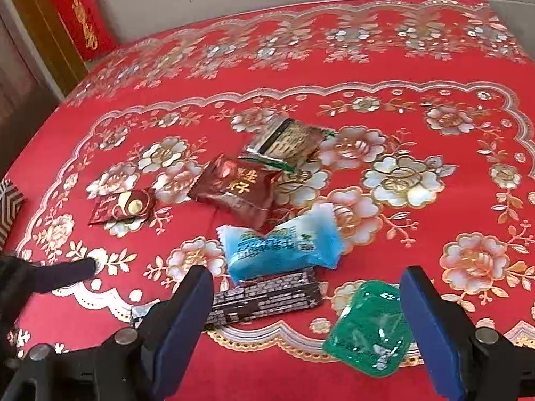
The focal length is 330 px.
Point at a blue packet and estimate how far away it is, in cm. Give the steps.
Location: (308, 240)
Edges: (226, 259), (338, 232)
Size in pixels = sqrt((338 - 226)**2 + (259 - 232)**2) = 115 px
Real size ~ 7.6 cm
Depth = focal length * real size / size in pixels = 330 * 7.6 / 115 = 21.8 cm
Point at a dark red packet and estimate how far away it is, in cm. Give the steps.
Location: (234, 185)
Edges: (226, 208), (249, 161)
Size in pixels = sqrt((249 - 226)**2 + (208 - 161)**2) = 52 px
Real size ~ 4.2 cm
Depth = focal length * real size / size in pixels = 330 * 4.2 / 52 = 26.7 cm
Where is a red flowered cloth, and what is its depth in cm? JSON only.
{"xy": [456, 165], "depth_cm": 24.8}
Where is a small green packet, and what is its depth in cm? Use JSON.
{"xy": [370, 336], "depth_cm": 16.4}
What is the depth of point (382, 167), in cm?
26.4
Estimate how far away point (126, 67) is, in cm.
54.7
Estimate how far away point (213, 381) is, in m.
0.18
